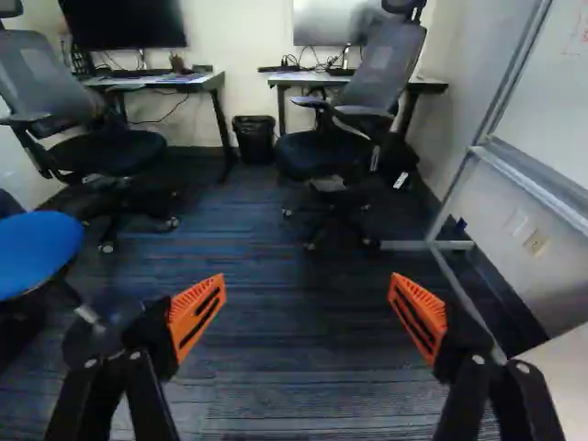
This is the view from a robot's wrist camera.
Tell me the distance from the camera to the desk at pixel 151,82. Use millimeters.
1409 mm
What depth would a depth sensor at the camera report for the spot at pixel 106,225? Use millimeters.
1467 mm
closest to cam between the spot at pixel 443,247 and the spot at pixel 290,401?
the spot at pixel 290,401
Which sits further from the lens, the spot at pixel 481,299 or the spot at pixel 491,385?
the spot at pixel 481,299
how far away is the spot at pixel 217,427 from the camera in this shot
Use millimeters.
734 mm
